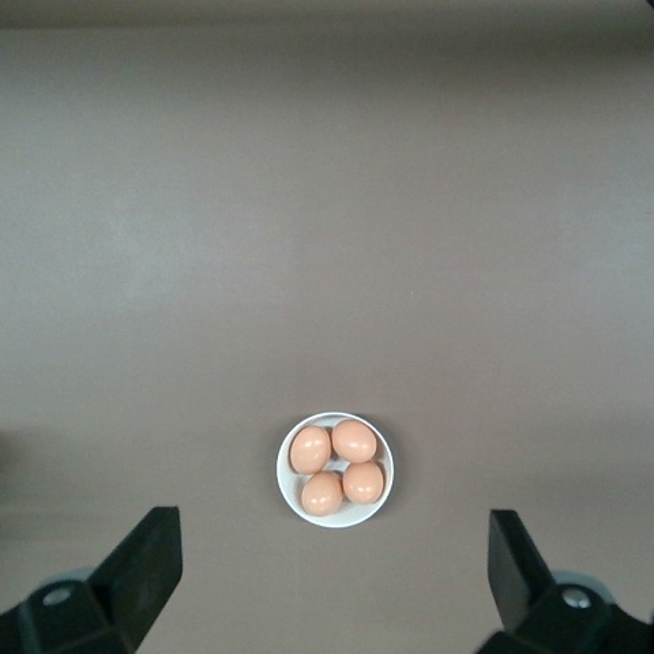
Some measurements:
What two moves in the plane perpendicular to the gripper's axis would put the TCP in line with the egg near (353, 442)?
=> 6 millimetres left; 93 millimetres down.
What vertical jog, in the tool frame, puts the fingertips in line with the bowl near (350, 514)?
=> 172 millimetres down.
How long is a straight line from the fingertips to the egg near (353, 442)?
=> About 363 millimetres.
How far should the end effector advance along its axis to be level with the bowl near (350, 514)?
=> About 357 millimetres.
